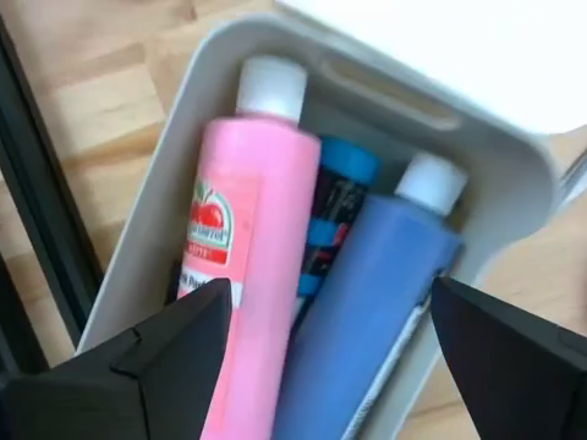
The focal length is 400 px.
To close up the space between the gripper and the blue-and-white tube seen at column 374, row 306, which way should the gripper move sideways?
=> right
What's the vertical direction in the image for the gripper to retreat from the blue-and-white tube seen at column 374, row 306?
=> up
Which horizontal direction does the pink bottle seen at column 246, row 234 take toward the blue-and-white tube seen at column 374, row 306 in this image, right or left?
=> right
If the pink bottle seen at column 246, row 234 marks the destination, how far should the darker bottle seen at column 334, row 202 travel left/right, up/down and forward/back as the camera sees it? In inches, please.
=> left by 1.4, down by 0.5, back by 1.4
